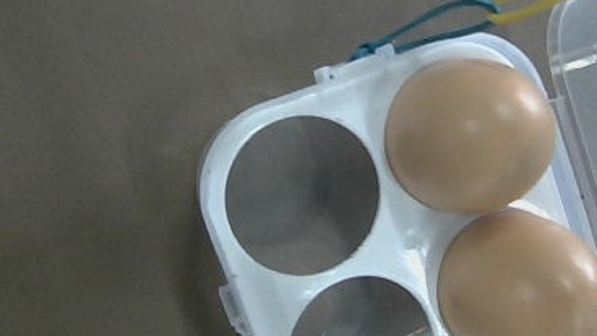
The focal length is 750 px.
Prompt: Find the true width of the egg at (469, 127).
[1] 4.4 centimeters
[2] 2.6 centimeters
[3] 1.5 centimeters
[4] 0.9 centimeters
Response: 1

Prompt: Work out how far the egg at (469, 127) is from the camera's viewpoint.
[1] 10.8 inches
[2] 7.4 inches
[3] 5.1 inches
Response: 2

